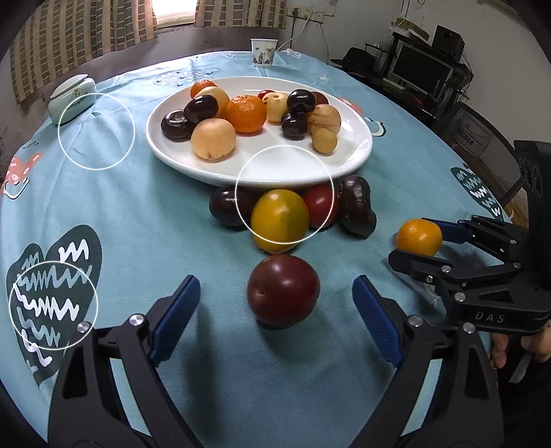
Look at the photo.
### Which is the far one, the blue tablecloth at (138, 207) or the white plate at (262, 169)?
the white plate

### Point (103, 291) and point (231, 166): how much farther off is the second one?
8.0 cm

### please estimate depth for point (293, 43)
93.3 cm

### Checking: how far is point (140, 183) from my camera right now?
16.9 cm

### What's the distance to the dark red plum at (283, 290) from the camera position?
9.7 cm

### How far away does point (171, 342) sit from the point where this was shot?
6.9 cm

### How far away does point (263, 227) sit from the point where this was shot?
12.7 cm

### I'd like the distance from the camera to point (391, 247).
16.0 cm

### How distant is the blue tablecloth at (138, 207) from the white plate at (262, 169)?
11.6 cm

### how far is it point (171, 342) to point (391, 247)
17.0 cm

